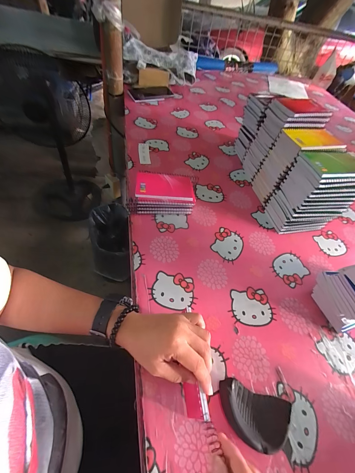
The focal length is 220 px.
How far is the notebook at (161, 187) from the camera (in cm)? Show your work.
Opposite edges: (135, 185), (193, 190)
True size: about 13.8 cm
Size in pixels = sqrt((193 - 135)^2 + (190 - 185)^2) = 58 px
Distance from the camera = focal length * true size / size in pixels = 220 * 13.8 / 58 = 52.3 cm
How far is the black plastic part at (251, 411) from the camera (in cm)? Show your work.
Opposite edges: (219, 394), (289, 425)
True size: about 10.9 cm
Size in pixels = sqrt((289 - 219)^2 + (425 - 394)^2) = 77 px
Distance from the camera = focal length * true size / size in pixels = 220 * 10.9 / 77 = 31.1 cm
